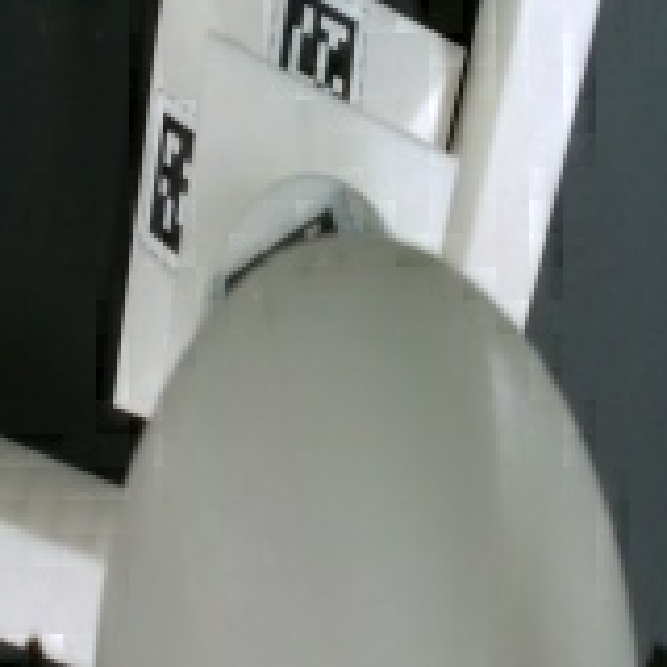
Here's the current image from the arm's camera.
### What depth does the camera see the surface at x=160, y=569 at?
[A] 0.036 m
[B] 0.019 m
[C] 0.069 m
C

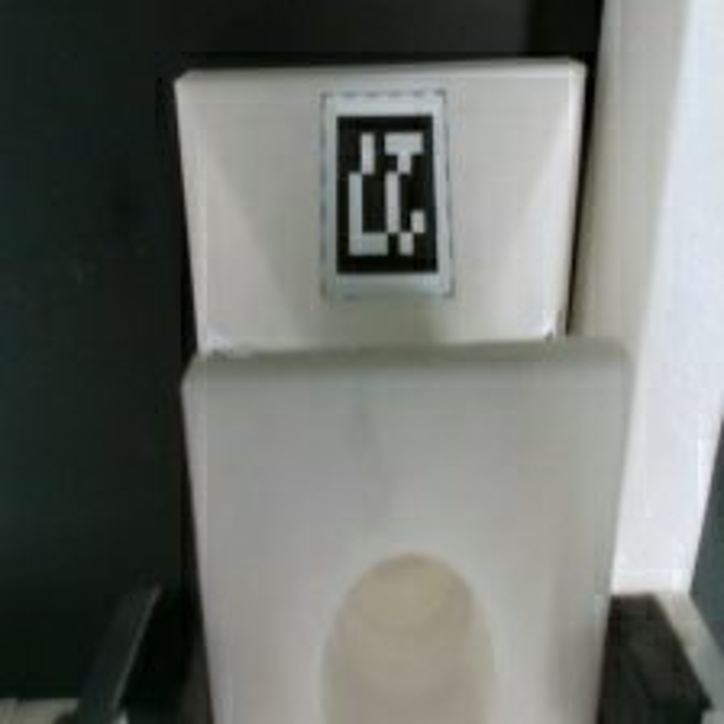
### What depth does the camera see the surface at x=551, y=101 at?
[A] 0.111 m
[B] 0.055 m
A

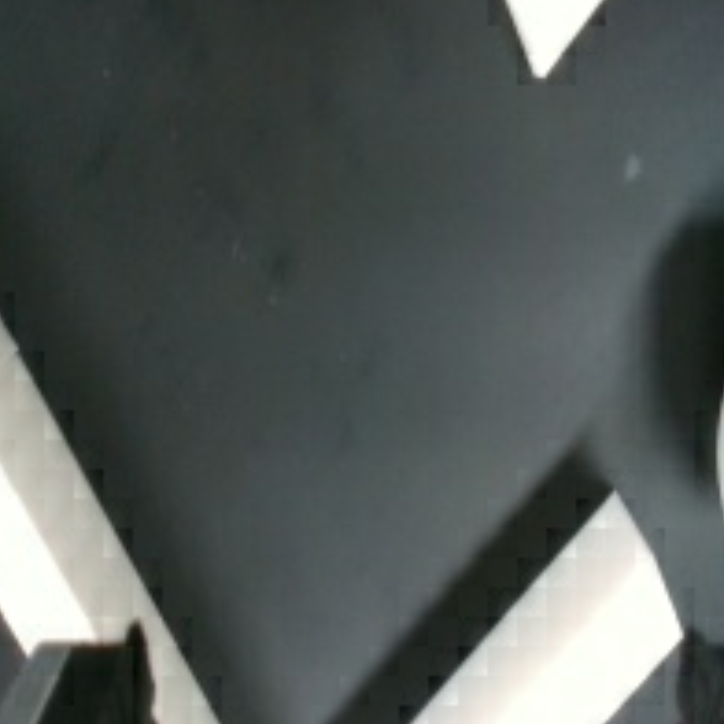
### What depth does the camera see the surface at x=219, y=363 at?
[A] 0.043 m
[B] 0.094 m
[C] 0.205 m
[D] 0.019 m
C

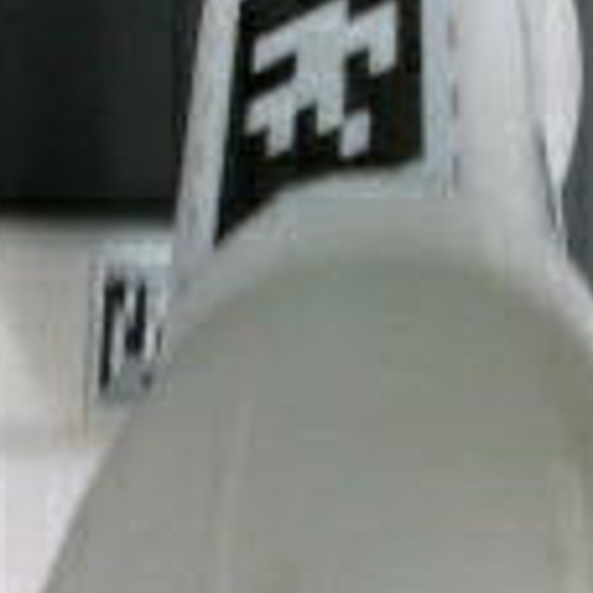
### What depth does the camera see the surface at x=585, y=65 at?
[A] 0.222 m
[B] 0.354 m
A

